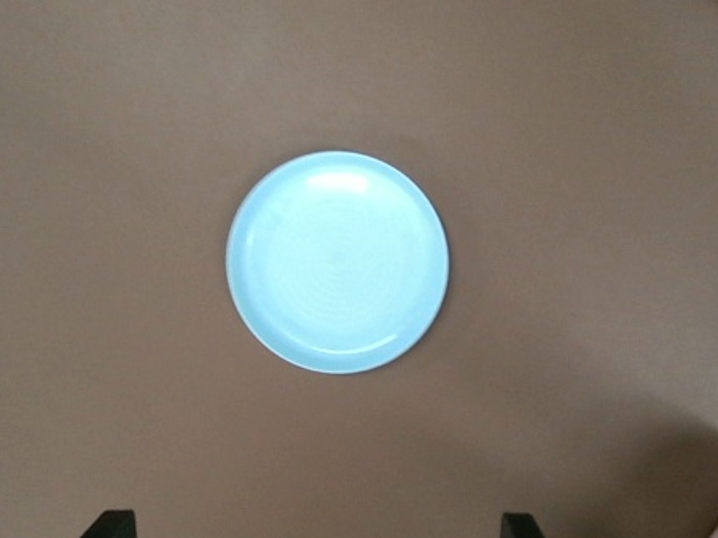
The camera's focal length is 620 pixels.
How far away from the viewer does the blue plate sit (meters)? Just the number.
0.535
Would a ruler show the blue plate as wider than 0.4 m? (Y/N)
N.
